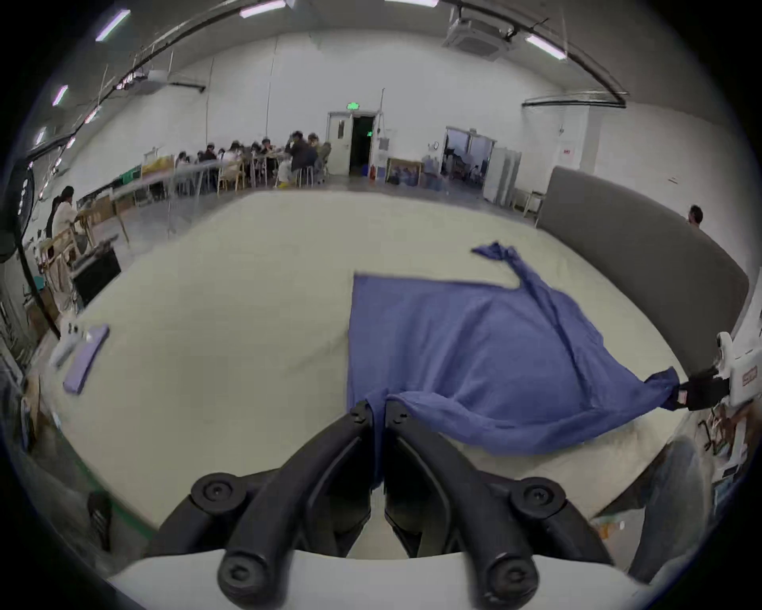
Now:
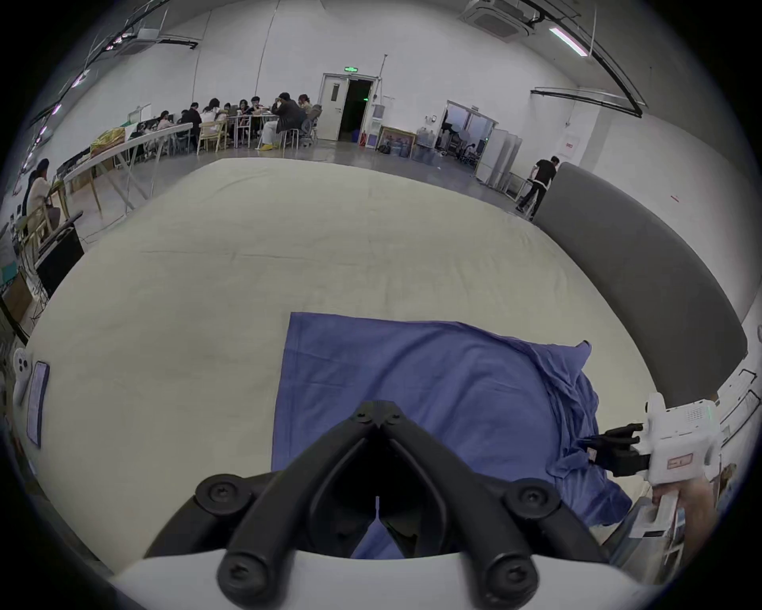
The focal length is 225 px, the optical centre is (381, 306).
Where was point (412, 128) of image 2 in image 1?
[417, 156]
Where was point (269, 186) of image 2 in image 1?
[309, 209]
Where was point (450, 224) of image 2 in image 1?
[462, 230]
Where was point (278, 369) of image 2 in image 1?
[353, 308]
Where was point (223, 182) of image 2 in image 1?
[267, 207]
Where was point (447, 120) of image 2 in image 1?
[448, 146]
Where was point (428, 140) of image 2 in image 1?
[434, 167]
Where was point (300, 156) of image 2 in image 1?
[317, 190]
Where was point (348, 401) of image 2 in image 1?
[406, 324]
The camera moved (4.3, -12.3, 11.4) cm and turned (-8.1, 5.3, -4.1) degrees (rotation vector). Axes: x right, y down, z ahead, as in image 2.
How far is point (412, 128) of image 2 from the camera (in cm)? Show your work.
In image 1: (417, 156)
Lens distortion: too large to triangulate
Depth by eye ≈ 518.7 cm
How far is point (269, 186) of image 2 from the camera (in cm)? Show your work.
In image 1: (309, 209)
Lens distortion: too large to triangulate
Depth by eye ≈ 61.6 cm
